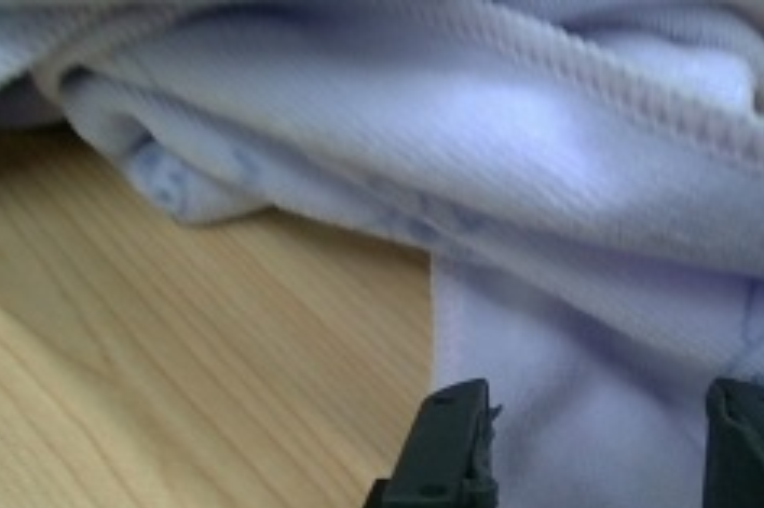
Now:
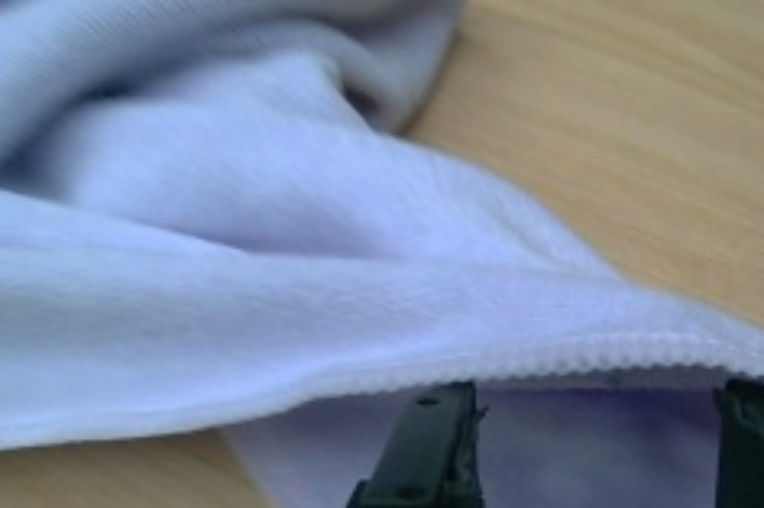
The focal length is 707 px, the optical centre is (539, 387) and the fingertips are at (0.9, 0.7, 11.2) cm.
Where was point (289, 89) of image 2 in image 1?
[712, 84]
